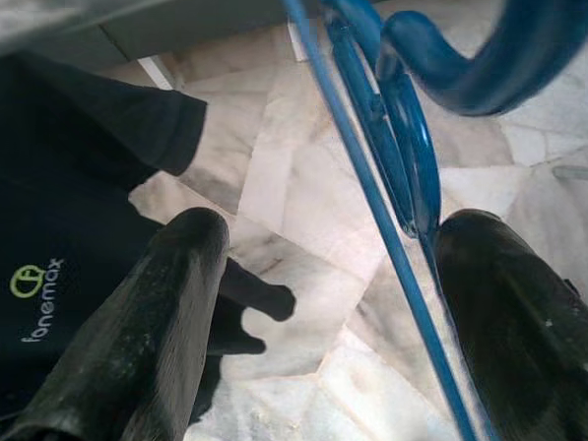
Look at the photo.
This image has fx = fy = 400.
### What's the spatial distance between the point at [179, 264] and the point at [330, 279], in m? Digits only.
0.739

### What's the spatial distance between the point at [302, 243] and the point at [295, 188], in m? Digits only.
0.127

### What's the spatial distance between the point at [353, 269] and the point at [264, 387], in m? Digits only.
0.286

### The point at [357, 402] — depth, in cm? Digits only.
71.7

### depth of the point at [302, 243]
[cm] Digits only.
83.1

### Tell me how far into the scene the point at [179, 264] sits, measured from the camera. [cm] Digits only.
7.1

